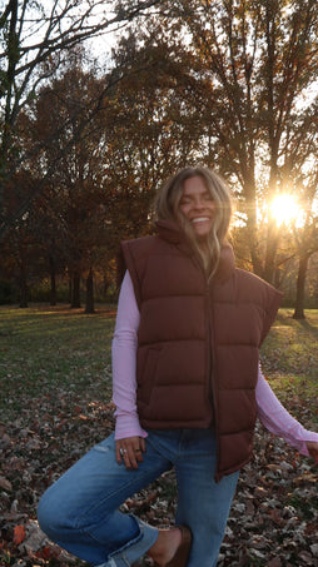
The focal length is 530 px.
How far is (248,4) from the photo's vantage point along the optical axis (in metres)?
22.4

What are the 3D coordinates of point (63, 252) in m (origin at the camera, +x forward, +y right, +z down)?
(28.44, -5.18, -1.64)

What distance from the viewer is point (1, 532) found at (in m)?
4.71

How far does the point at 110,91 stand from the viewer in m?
19.8

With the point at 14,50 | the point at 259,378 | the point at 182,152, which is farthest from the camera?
the point at 182,152

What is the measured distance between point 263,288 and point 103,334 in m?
20.3

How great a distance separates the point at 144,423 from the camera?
2463 mm

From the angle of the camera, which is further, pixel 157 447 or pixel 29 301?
pixel 29 301

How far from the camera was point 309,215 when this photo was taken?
1114 inches

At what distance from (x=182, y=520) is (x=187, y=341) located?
963 mm

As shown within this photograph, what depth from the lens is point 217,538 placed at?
265 cm

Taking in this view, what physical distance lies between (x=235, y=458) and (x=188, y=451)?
0.24 m

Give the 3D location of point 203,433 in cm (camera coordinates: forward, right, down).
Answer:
(258, 22, 75)

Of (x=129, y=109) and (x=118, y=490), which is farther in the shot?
(x=129, y=109)

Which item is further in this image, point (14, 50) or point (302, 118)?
point (302, 118)

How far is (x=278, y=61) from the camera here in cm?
2355

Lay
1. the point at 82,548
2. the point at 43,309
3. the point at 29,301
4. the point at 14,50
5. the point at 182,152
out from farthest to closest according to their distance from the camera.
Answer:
the point at 29,301
the point at 43,309
the point at 182,152
the point at 14,50
the point at 82,548

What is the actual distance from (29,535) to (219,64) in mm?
22781

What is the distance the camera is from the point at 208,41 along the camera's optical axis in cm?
2358

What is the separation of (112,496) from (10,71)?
15.0 meters

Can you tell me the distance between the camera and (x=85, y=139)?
22466mm

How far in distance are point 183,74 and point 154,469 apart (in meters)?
23.4

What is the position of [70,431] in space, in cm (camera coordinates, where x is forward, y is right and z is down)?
(809, -140, 234)
